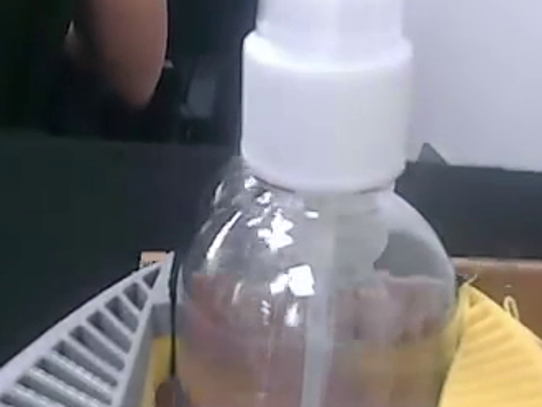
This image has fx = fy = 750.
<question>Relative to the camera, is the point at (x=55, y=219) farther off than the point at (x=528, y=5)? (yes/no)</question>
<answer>no</answer>
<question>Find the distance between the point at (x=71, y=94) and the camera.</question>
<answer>roughly 71.8 cm</answer>
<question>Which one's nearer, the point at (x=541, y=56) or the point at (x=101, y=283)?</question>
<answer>the point at (x=101, y=283)</answer>
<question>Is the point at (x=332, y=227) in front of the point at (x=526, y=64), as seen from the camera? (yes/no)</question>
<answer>yes</answer>
